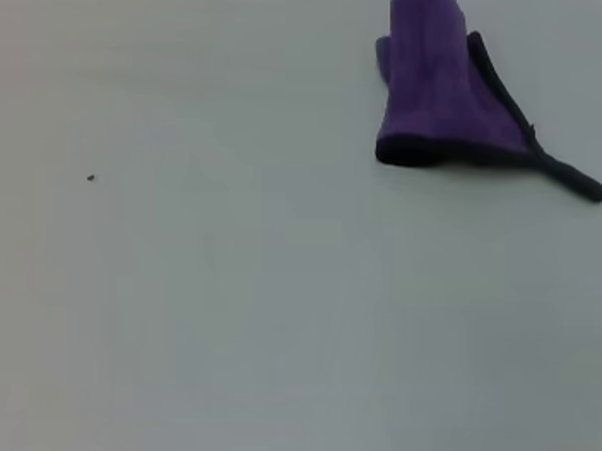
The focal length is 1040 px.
> how about the surface at x=349, y=0, is it farther than 37 cm from the camera
Reply YES or NO.
YES
> how about the surface at x=199, y=28, is it farther than 30 cm from the camera
Reply YES or NO.
YES
> how about the surface at x=332, y=265, is it farther than 100 cm from the camera
Reply YES or NO.
NO
> how about the surface at x=442, y=424, is it farther than 110 cm from the camera
Reply YES or NO.
NO
> how about the surface at x=532, y=448, is it farther than 68 cm from the camera
Reply YES or NO.
NO
